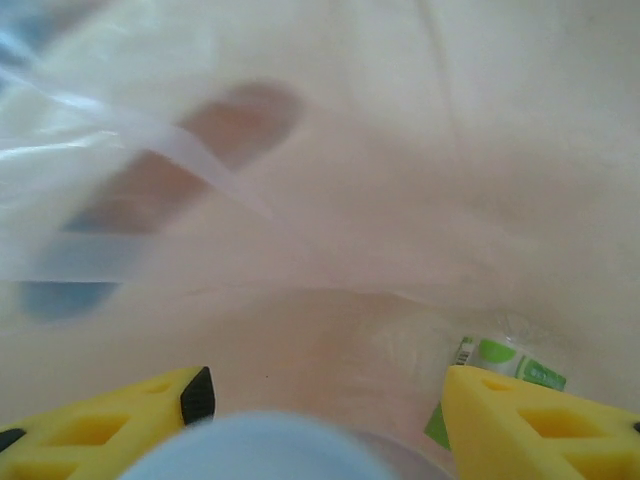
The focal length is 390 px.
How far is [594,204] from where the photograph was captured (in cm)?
18.9

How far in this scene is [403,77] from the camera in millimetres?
192

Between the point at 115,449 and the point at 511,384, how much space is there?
0.235ft

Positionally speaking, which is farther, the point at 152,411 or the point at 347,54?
the point at 347,54

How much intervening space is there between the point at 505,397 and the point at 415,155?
129 millimetres

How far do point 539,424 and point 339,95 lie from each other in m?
0.157

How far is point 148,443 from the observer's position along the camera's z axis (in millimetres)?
63

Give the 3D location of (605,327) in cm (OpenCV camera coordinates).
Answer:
(12.6, 3.9, 17.3)

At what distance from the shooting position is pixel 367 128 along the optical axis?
18.2 centimetres

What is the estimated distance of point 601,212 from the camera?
187 millimetres

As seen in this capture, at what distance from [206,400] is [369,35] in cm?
17.9

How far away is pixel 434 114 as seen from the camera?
0.188 metres

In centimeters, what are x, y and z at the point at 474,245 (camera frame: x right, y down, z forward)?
(6.8, 0.3, 17.4)

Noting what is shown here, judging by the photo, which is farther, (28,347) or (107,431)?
(28,347)

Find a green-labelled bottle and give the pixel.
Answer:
[510, 363]

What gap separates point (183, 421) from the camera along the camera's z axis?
0.078 metres

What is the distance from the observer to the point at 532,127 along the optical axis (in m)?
0.198

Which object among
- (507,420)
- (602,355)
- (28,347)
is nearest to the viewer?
(507,420)
